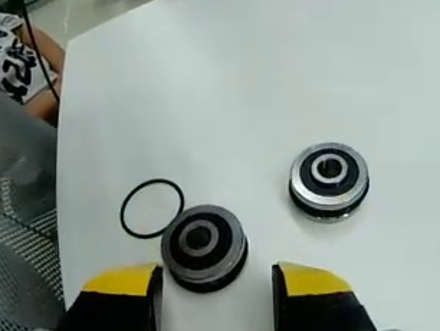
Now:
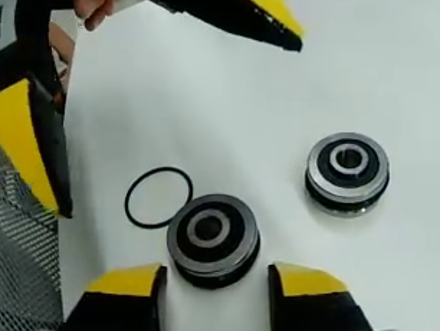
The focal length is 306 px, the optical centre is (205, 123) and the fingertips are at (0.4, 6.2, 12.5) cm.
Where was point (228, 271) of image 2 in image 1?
[218, 277]
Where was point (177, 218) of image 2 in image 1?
[170, 227]
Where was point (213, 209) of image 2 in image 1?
[203, 220]
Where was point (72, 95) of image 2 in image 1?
[65, 107]
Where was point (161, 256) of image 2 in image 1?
[156, 259]
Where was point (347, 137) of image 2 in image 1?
[328, 147]
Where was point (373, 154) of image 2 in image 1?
[352, 163]
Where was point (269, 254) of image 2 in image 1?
[258, 259]
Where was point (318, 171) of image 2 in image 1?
[300, 181]
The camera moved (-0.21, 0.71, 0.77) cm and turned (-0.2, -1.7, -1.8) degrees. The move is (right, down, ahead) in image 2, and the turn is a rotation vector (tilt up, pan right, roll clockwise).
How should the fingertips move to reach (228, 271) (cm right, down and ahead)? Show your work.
Match in image 1: (218, 277)
Lens distortion: too large to triangulate
Estimated depth ≈ 11.5 cm
Right of the camera ≈ 0.9 cm
Down from the camera ≈ 6.1 cm
Offset = (right, down, depth) - fingertips = (0.9, 6.1, 11.5) - (0.4, 6.2, 12.5) = (0.5, -0.1, -1.0) cm
Between the fingers? yes
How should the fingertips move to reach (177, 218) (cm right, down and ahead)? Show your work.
Match in image 1: (170, 227)
Lens distortion: small
Corrected for the turn = (170, 227) rotated by (0.2, 1.7, 1.8) degrees = (176, 224)
Disparity in y = 224 - 218 = 6 px, too small to triangulate
Estimated depth ≈ 13.9 cm
Right of the camera ≈ -1.3 cm
Down from the camera ≈ 4.5 cm
Offset = (right, down, depth) - fingertips = (-1.3, 4.5, 13.9) - (0.4, 6.2, 12.5) = (-1.7, -1.7, 1.4) cm
Between the fingers? maybe
